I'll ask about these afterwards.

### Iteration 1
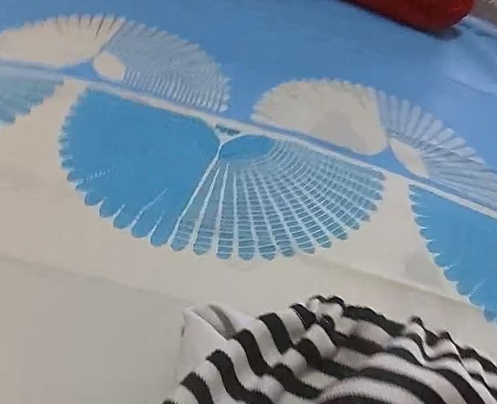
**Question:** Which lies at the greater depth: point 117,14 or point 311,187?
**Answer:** Point 117,14

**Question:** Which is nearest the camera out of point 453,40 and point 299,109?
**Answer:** Point 299,109

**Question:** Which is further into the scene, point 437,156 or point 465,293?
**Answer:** Point 437,156


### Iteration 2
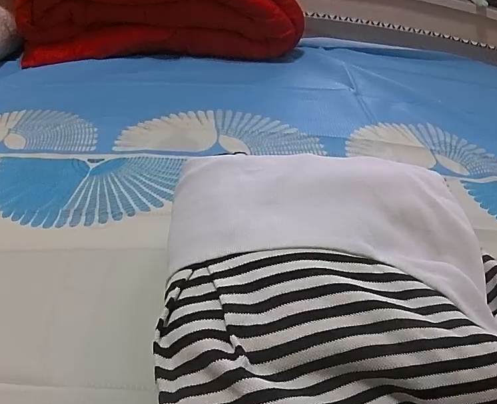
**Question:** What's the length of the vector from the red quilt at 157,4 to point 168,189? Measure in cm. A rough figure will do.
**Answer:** 53 cm

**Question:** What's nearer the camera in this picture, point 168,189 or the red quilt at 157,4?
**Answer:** Point 168,189

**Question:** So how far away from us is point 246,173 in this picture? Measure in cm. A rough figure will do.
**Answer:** 41 cm

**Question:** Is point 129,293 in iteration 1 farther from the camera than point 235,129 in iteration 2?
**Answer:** No

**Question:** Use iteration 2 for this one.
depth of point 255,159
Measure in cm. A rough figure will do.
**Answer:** 43 cm

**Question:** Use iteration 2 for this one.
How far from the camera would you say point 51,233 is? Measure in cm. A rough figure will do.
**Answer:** 47 cm

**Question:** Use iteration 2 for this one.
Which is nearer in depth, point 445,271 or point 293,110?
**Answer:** Point 445,271

